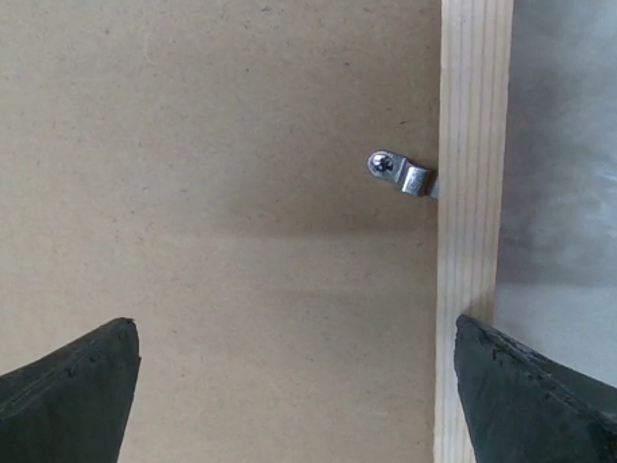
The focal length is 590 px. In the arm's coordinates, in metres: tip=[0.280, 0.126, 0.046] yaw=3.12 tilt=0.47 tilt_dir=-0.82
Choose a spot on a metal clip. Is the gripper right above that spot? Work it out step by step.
Metal clip: pixel (392, 168)
Spot straight below the gripper: (329, 272)
Gap right in the picture ≈ 0.016 m
Gap up in the picture ≈ 0.035 m
Picture right, in the arm's axes = (cos(yaw), sin(yaw)) = (cos(3.12), sin(3.12)) = (-1.000, 0.022)
Picture up, in the arm's axes = (-sin(yaw), cos(yaw)) = (-0.022, -1.000)
Move = gap right × picture right + gap up × picture up = 0.016 × (-1.000, 0.022) + 0.035 × (-0.022, -1.000) = (-0.017, -0.035) m
Goal = tip + move = (0.280, 0.126) + (-0.017, -0.035) = (0.263, 0.091) m
Length of the move = √((-0.017)² + (-0.035)²) = 0.039 m
Lined up (within 0.02 m)? 0.039 ≥ 0.02, so no
